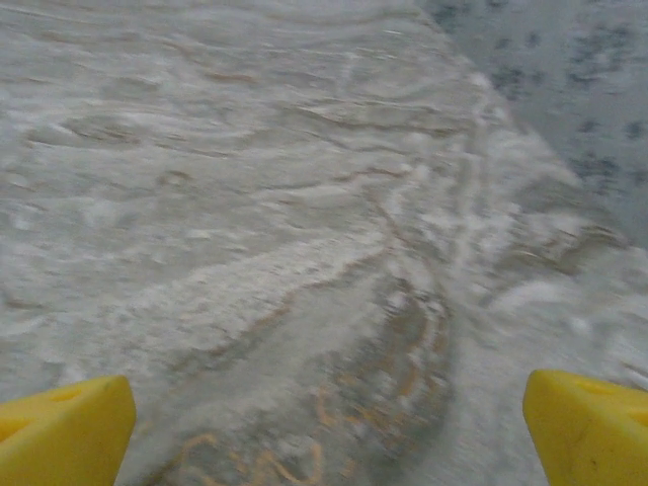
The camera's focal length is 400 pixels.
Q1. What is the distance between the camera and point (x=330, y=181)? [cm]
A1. 20.6 centimetres

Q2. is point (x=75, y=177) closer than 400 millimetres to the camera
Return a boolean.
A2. true

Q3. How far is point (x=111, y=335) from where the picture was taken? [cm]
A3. 14.4 centimetres

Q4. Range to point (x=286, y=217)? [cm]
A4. 18.8 centimetres

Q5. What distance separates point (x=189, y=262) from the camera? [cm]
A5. 16.6 centimetres

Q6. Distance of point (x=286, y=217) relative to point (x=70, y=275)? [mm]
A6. 92 millimetres

